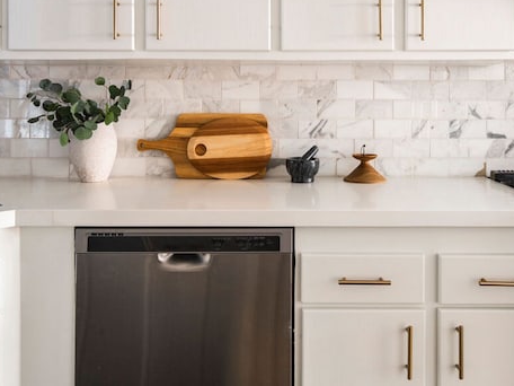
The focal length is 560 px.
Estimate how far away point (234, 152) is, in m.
2.23
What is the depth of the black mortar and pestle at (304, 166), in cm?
210.9
